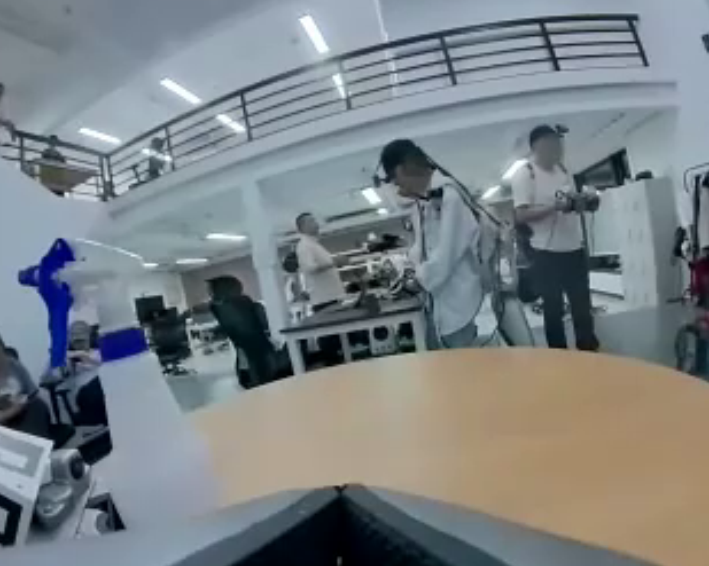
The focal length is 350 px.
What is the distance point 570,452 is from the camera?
28.1cm

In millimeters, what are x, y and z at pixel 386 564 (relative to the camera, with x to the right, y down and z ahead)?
(8, 70, 70)

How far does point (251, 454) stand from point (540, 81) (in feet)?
11.73

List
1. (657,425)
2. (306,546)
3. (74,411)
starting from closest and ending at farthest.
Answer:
(306,546)
(657,425)
(74,411)

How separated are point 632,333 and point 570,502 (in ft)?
10.66

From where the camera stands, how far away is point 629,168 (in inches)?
130.43

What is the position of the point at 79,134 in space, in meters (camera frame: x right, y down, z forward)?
(-3.852, -2.213, 4.037)

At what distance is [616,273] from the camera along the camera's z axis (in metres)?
3.46

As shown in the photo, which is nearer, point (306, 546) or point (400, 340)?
point (306, 546)

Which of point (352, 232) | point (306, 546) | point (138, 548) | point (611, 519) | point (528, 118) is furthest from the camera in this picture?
point (352, 232)

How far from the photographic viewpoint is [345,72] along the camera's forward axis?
323.3 centimetres

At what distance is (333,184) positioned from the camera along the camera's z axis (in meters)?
3.85

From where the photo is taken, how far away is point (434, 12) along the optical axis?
3034mm

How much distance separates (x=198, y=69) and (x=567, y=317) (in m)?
4.55

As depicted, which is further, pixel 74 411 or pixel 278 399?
pixel 74 411

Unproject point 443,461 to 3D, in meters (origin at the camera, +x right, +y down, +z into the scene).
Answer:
(0.094, 0.184, 0.324)

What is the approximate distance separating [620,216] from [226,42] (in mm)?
4727

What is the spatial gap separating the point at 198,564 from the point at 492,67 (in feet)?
12.65

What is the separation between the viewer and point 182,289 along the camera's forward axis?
5322 millimetres

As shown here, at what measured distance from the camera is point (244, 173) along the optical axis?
3428 mm

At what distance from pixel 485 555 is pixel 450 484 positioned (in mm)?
266

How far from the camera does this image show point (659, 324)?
2.54 m

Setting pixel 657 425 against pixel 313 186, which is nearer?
pixel 657 425
